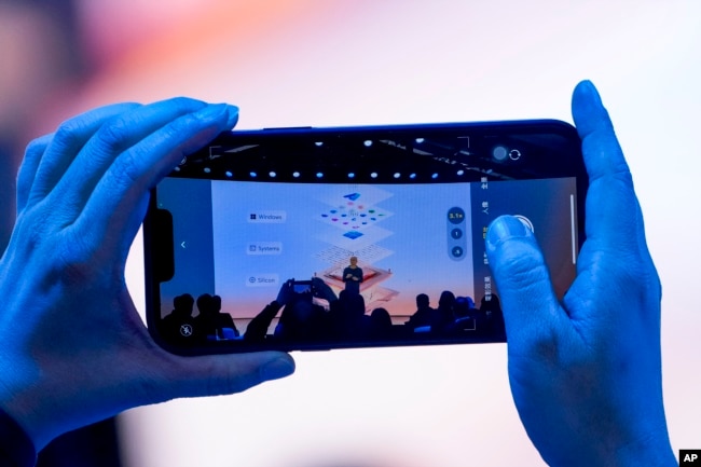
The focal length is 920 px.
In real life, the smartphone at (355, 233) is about 15cm long.
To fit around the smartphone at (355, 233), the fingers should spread 7cm.
